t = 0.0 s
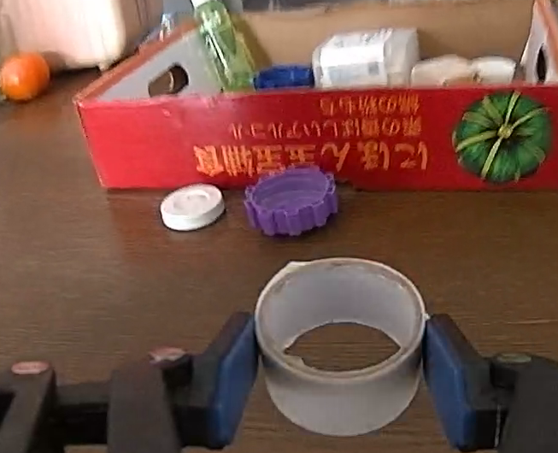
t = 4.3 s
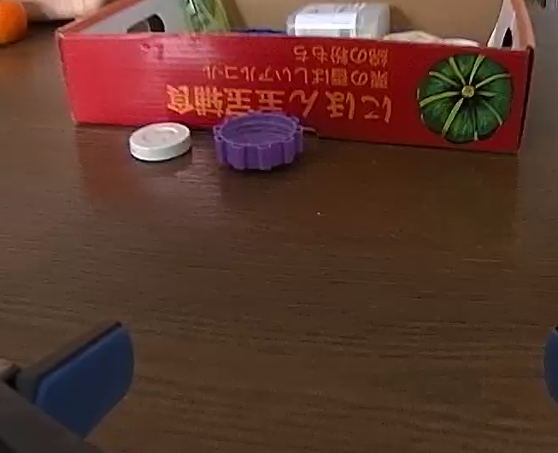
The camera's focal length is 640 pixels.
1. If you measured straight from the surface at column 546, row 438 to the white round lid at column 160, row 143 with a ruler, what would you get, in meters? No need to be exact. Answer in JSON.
{"answer_m": 0.30}
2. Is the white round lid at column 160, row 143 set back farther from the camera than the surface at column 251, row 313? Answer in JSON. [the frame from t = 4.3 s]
{"answer": true}
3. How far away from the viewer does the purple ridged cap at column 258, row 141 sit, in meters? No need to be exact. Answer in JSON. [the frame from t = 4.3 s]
{"answer_m": 0.37}
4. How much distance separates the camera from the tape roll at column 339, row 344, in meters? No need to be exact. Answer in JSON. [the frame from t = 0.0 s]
{"answer_m": 0.28}
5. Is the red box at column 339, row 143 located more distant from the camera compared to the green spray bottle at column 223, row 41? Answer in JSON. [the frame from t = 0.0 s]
{"answer": false}
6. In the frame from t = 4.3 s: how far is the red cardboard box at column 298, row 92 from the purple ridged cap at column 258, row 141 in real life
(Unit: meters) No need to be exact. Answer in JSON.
{"answer_m": 0.05}
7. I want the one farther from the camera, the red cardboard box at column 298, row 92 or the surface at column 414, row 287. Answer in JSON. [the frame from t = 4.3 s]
{"answer": "red cardboard box at column 298, row 92"}
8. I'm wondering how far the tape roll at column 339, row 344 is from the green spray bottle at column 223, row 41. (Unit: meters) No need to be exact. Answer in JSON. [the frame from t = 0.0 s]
{"answer_m": 0.38}
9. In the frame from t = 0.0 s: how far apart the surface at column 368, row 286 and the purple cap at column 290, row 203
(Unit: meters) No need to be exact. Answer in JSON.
{"answer_m": 0.22}
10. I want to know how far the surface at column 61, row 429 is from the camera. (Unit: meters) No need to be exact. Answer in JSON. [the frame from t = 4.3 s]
{"answer_m": 0.07}
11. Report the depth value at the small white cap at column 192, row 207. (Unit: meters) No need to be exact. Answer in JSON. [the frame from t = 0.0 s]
{"answer_m": 0.40}
